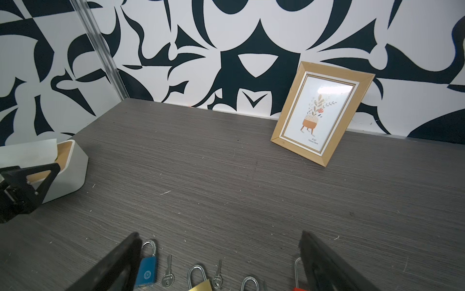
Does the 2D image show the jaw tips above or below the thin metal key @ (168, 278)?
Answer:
Above.
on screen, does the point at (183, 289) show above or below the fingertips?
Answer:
Below.
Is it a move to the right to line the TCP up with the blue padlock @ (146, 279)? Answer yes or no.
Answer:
No.
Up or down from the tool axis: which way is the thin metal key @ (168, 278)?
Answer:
Down.
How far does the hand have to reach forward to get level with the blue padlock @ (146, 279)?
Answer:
78 mm.
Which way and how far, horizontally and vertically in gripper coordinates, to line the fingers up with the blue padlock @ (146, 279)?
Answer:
114 mm to the left; 195 mm down.
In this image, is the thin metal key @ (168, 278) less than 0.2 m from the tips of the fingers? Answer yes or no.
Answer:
No.
